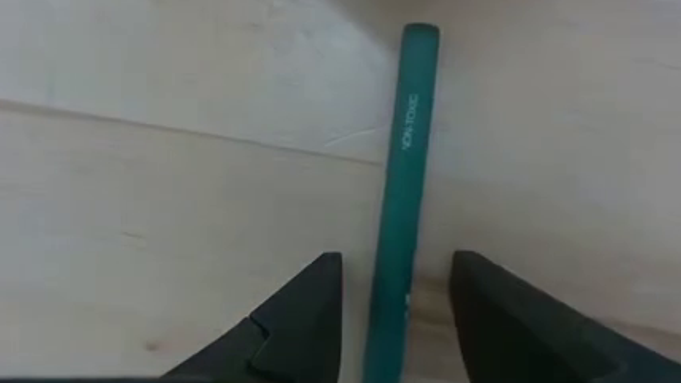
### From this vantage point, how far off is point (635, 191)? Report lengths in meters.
0.106 meters

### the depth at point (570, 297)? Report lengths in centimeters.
10.8 centimeters

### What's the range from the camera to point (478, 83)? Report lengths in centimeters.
11.0 centimeters

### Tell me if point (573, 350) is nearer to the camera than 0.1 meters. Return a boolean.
True

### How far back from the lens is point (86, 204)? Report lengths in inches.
4.8 inches

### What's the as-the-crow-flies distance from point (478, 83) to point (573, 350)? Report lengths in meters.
0.063 meters

